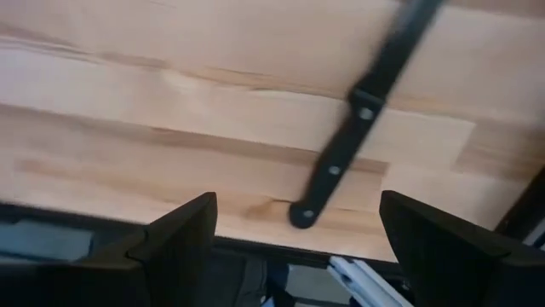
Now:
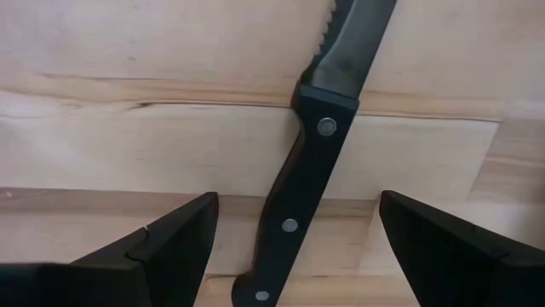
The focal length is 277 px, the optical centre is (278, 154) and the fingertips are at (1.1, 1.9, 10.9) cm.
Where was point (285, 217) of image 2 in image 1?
[331, 165]
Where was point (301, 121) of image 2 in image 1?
[351, 109]
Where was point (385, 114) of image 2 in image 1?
[403, 109]
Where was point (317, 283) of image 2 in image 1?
[343, 213]
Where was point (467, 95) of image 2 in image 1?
[457, 103]
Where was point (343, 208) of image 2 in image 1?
[370, 163]
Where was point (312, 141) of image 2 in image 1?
[355, 121]
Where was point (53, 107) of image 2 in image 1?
[205, 84]
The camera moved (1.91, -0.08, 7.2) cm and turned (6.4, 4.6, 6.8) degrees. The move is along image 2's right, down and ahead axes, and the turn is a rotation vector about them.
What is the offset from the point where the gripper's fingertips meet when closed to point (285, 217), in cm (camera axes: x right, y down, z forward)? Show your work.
In image 1: (331, 165)
Lens distortion: small
Without the rotation = (331, 165) rotated by (-6.4, -4.6, -6.8) degrees = (311, 191)
Parallax in x = 311 - 285 = 26 px
Pixels from centre = 311 - 278 = 33 px
Depth = (focal length × move right - pixels from centre × move ahead) / parallax = (277 × 1.91 - 33 × 7.2) / 26 = (529.07 - 237.6) / 26 = 291.47 / 26 = 11.2 cm
Right of the camera = (x - centre x) × depth / focal length = (285 - 278) × 11.2 / 277 = 0.3 cm
Down from the camera = (y - centre y) × depth / focal length = (217 - 154) × 11.2 / 277 = 2.5 cm
Offset = (right, down, depth) - fingertips = (0.3, 2.5, 11.2) - (1.1, 1.9, 10.9) = (-0.8, 0.6, 0.3) cm
If I closed now, would that point be between the fingertips? yes
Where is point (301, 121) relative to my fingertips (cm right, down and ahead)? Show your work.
In image 1: (351, 109)
Lens distortion: small, but the point shifts too little to triangulate reliably
Estimated depth ≈ 9.2 cm
Right of the camera = (x - centre x) × depth / focal length = (301 - 278) × 9.2 / 277 = 0.8 cm
Down from the camera = (y - centre y) × depth / focal length = (121 - 154) × 9.2 / 277 = -1.1 cm
Offset = (right, down, depth) - fingertips = (0.8, -1.1, 9.2) - (1.1, 1.9, 10.9) = (-0.3, -3.0, -1.7) cm
If I closed now, would that point be between the fingertips? no
